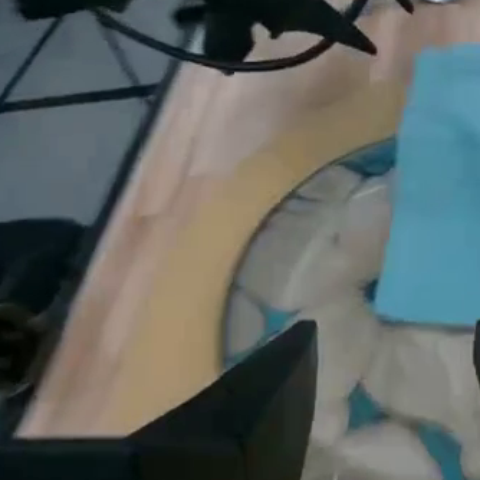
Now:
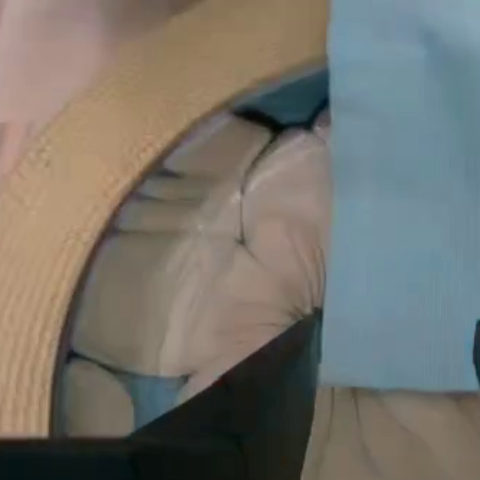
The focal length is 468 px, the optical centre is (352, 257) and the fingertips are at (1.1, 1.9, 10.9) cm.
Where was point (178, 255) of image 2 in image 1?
[299, 243]
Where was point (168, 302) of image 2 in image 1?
[290, 269]
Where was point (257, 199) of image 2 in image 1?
[349, 214]
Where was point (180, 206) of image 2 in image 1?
[303, 216]
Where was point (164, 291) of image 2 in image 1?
[288, 262]
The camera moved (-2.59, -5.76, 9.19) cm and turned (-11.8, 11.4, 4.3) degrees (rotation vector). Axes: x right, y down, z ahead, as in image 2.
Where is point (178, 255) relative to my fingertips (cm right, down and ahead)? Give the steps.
Same point in image 1: (299, 243)
Lens distortion: small
Corrected for the turn = (299, 243) rotated by (11.8, -11.4, -4.3) degrees = (193, 149)
Parallax in y = 149 - 255 = -106 px
Pixels from centre = 149 - 257 = -108 px
Depth = (focal length · move down - pixels from centre · move ahead) / parallax = (468 · (-5.76) - (-108) · 9.19) / (-106) = (-2695.68 - (-992.52)) / (-106) = -1703.16 / (-106) = 16.1 cm
Right of the camera = (x - centre x) · depth / focal length = (178 - 352) · 16.1 / 468 = -6.0 cm
Down from the camera = (y - centre y) · depth / focal length = (255 - 257) · 16.1 / 468 = -0.1 cm
From the fingertips = (right, down, depth) - fingertips = (-6.0, -0.1, 16.1) - (1.1, 1.9, 10.9) = (-7.1, -2.0, 5.2) cm
If I closed now, would that point be between the fingertips? no
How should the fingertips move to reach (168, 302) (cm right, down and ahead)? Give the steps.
Same point in image 1: (290, 269)
Lens distortion: small
Corrected for the turn = (290, 269) rotated by (11.8, -11.4, -4.3) degrees = (187, 178)
Parallax in y = 178 - 302 = -124 px
Pixels from centre = 178 - 257 = -79 px
Depth = (focal length · move down - pixels from centre · move ahead) / parallax = (468 · (-5.76) - (-79) · 9.19) / (-124) = (-2695.68 - (-726.01)) / (-124) = -1969.67 / (-124) = 15.9 cm
Right of the camera = (x - centre x) · depth / focal length = (168 - 352) · 15.9 / 468 = -6.3 cm
Down from the camera = (y - centre y) · depth / focal length = (302 - 257) · 15.9 / 468 = 1.5 cm
From the fingertips = (right, down, depth) - fingertips = (-6.3, 1.5, 15.9) - (1.1, 1.9, 10.9) = (-7.4, -0.4, 5.0) cm
If I closed now, would that point be between the fingertips? no
